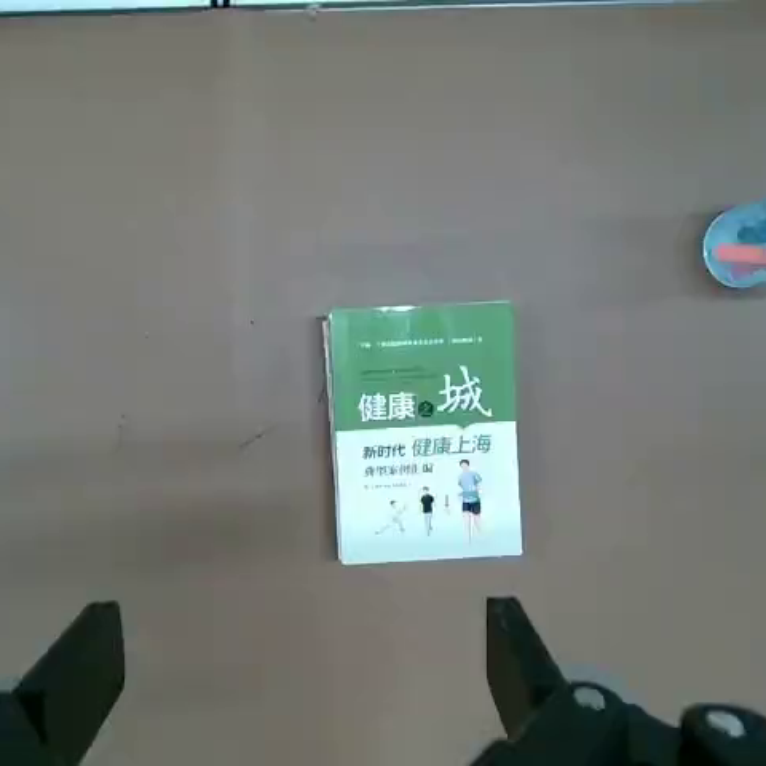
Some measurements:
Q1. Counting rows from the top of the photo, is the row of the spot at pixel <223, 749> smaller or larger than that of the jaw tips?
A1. larger

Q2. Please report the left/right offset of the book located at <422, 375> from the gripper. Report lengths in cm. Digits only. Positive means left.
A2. -8.0

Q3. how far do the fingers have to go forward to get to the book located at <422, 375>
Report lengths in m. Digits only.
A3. 0.423

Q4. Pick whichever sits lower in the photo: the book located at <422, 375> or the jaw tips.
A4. the jaw tips

